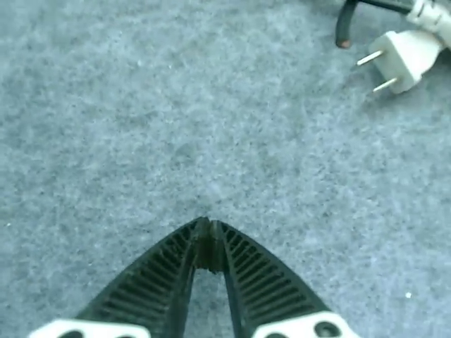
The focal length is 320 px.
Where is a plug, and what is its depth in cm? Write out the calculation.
Location: (403, 55)
Endpoints: (377, 39), (421, 79)
Size in the image = sqrt((421 - 377)^2 + (79 - 39)^2) = 59 px
True size: about 2.4 cm
Depth = focal length * true size / size in the image = 320 * 2.4 / 59 = 13.0 cm
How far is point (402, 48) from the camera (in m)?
0.127
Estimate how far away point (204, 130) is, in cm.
13.3
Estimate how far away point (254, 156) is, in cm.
13.2
